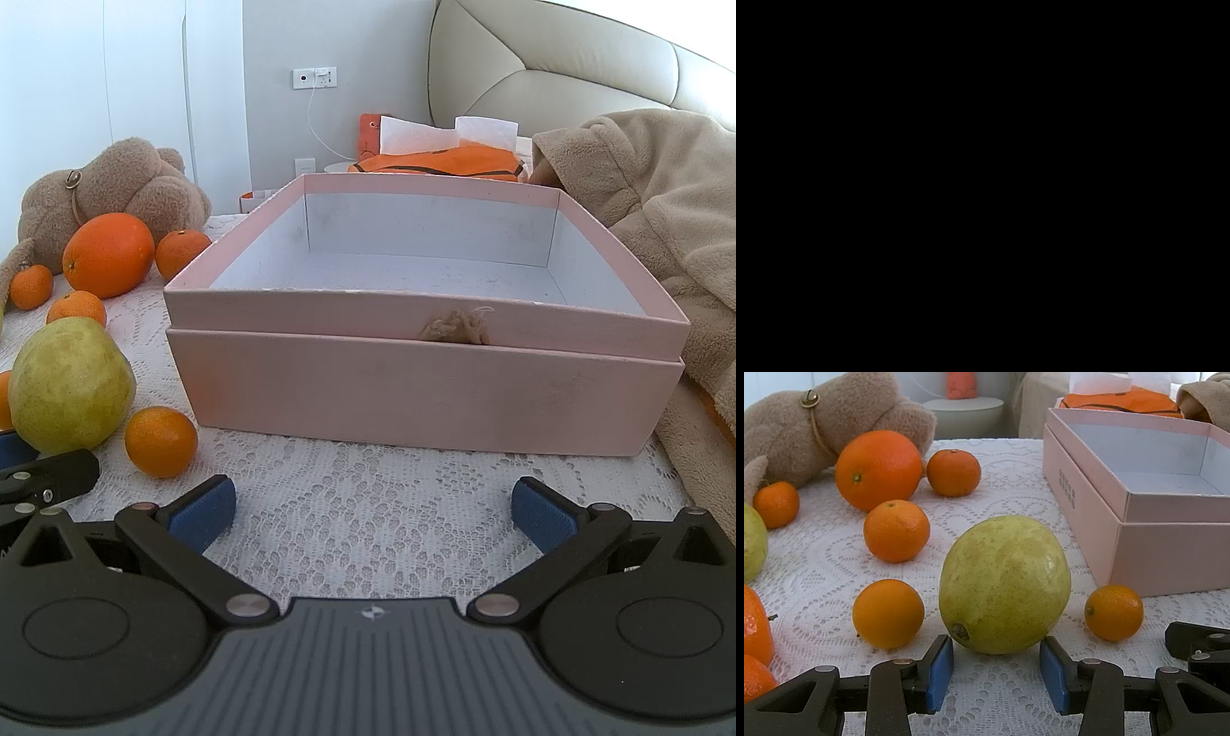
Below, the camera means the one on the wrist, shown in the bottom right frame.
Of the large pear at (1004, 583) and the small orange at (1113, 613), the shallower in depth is the large pear.
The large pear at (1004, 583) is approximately 5.6 cm in width.
